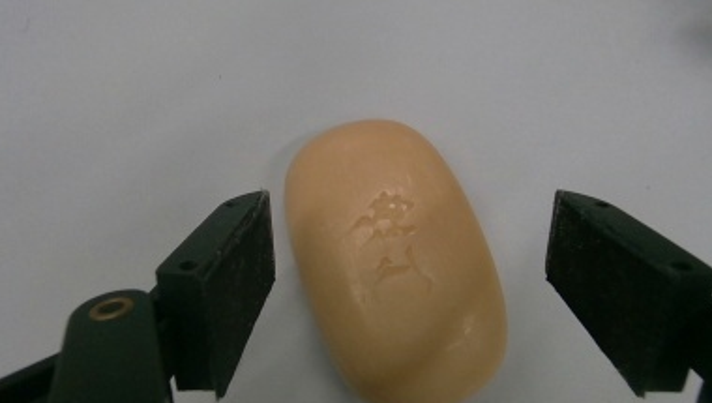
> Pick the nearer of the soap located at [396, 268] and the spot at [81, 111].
The soap located at [396, 268].
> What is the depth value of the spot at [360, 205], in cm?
12.4cm.
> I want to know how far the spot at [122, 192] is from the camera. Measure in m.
0.145m.
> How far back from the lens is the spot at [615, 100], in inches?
6.5in.
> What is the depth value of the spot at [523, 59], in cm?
17.0cm.
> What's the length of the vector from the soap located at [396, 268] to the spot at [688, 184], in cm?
12.8cm.
